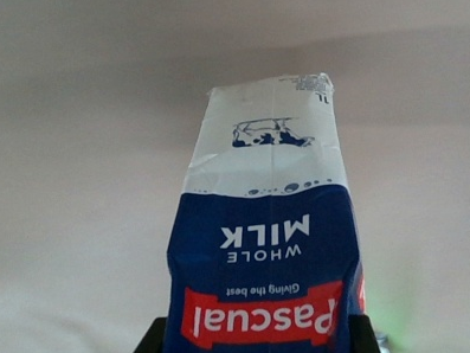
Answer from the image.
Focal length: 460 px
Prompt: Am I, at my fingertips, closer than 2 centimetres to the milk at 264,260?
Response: no

